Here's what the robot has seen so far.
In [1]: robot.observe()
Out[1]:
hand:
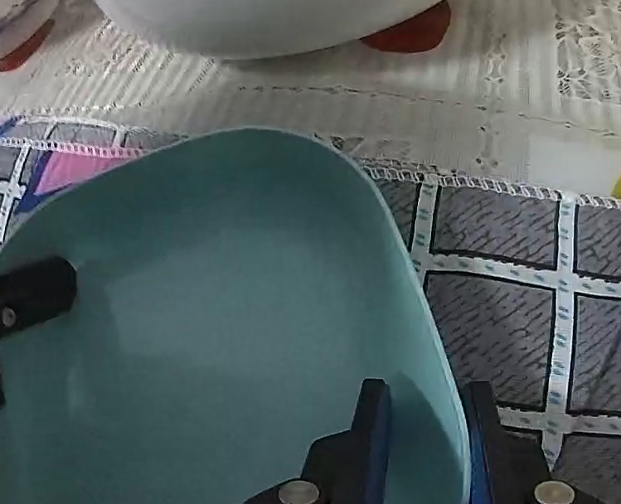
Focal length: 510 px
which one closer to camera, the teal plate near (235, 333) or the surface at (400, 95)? the teal plate near (235, 333)
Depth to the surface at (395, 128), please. 16 cm
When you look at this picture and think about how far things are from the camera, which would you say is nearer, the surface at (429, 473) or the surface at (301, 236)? the surface at (429, 473)
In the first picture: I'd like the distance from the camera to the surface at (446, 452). 9 cm
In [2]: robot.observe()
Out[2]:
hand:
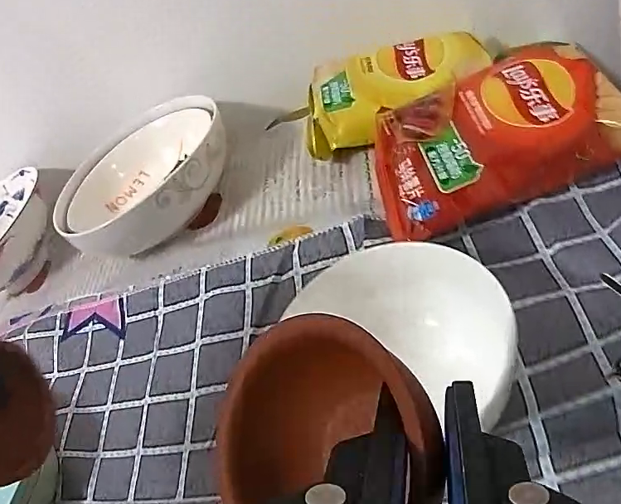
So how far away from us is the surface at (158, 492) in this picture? 29 cm
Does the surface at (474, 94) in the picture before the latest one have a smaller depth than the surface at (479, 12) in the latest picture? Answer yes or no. yes
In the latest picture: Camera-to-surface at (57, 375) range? 41 cm
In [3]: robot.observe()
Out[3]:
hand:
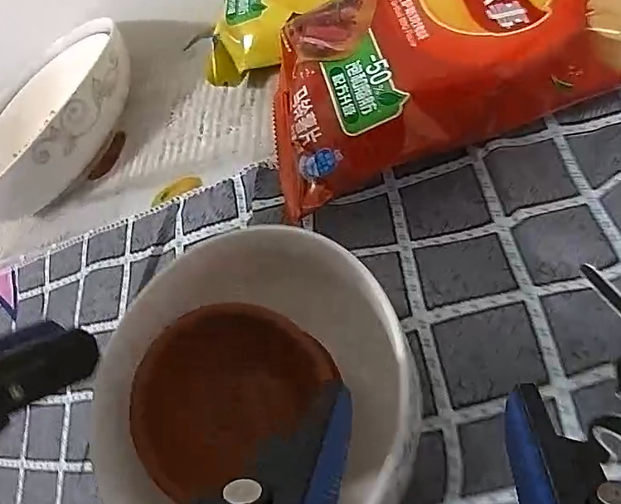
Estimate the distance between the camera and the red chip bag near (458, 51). 20 cm
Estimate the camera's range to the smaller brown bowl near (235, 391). 17 cm
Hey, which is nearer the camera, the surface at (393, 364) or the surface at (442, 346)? the surface at (393, 364)
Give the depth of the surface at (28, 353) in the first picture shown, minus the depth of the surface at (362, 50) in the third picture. -7 cm
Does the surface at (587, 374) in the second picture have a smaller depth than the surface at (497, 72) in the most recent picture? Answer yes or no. no
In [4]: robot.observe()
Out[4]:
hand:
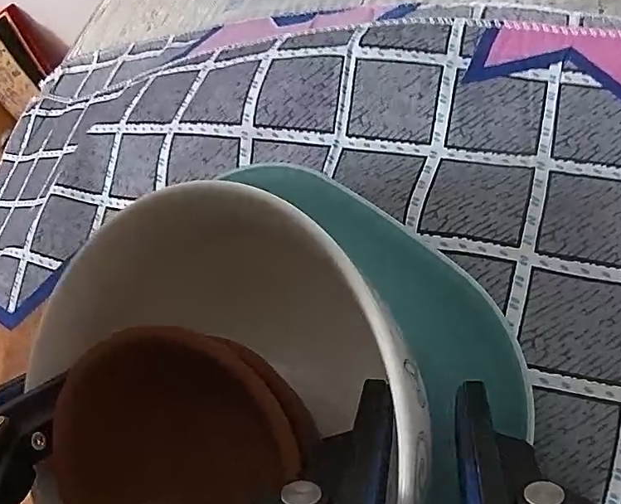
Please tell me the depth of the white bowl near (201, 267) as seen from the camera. 14 cm
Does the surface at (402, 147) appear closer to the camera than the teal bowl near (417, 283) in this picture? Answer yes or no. no
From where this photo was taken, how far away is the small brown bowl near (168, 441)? 12 cm
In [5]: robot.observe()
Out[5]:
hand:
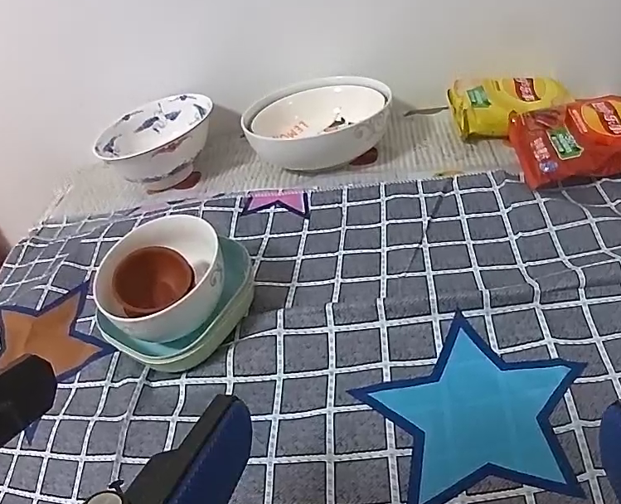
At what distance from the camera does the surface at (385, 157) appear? 63 cm
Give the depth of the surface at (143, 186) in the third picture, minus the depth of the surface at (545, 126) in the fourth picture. 15 cm
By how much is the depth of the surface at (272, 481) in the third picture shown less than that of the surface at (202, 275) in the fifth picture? 35 cm
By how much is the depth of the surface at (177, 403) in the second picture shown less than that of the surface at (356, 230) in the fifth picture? 19 cm
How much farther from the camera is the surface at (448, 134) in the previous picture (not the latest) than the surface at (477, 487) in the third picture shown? 4 cm
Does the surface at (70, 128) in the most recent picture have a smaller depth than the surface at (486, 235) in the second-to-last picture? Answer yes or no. no
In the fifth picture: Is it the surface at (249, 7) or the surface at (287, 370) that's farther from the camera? the surface at (249, 7)
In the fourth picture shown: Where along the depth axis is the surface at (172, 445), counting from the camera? 12 cm
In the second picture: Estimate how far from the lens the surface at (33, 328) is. 44 cm
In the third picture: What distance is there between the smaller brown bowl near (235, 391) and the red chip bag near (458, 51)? 16 cm
